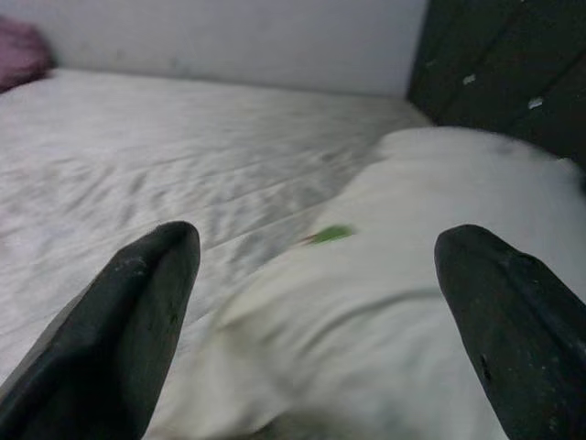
Question: Say which is more distant from the camera: the spot at (29, 254) or the spot at (335, 266).
Answer: The spot at (29, 254).

Question: Find the distance between the spot at (290, 286) and the camera. Report lengths in cm. Round it. Spell it out.
Answer: Thirty-one centimetres.

Question: Which of these two is further from the camera: the spot at (399, 236), the spot at (72, 272)?
Answer: The spot at (72, 272).

Question: What's the distance from my viewpoint to the spot at (32, 246) (cm)? Round it. Spell it out.
Answer: Fifty centimetres.

Question: Depth reading at the spot at (335, 177) (cm)? Round it. Spell it out.
Answer: Seventy-seven centimetres.

